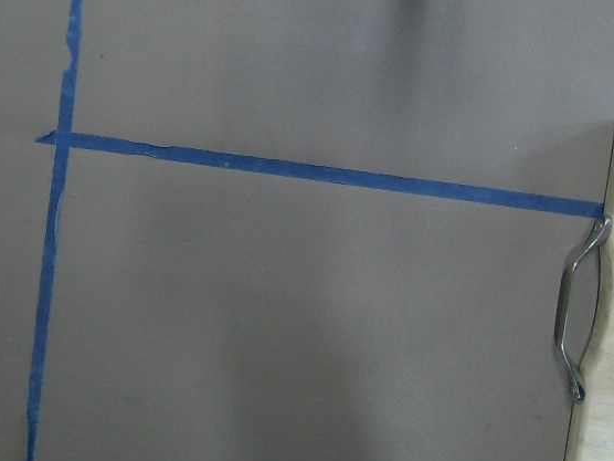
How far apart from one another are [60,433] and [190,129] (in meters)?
0.231

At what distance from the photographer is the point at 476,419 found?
334 mm

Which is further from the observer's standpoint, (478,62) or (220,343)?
(220,343)

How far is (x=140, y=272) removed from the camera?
348mm

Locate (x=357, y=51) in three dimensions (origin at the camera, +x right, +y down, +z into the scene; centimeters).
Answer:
(3.2, -11.5, 32.6)

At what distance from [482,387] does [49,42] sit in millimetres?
367

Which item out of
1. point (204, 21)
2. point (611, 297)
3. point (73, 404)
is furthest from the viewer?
point (73, 404)

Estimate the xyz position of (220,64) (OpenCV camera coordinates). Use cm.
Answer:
(-5.7, -10.8, 33.4)

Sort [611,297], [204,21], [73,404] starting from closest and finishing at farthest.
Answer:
1. [611,297]
2. [204,21]
3. [73,404]

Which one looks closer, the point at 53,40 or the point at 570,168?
the point at 570,168

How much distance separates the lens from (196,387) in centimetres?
35.0

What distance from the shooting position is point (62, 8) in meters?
0.341

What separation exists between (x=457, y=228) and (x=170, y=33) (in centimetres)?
22.6

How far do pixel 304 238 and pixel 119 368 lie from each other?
0.512 ft

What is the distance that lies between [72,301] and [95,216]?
61 mm

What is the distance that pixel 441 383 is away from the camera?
335 millimetres

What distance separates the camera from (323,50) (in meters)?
0.328

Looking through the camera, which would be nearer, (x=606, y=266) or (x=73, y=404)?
(x=606, y=266)

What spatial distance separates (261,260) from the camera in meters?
0.340

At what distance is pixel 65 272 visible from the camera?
35.3cm

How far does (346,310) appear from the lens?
33.7 cm

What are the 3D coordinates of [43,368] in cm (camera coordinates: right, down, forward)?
(-18.3, 9.6, 35.9)

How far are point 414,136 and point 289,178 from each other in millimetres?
85
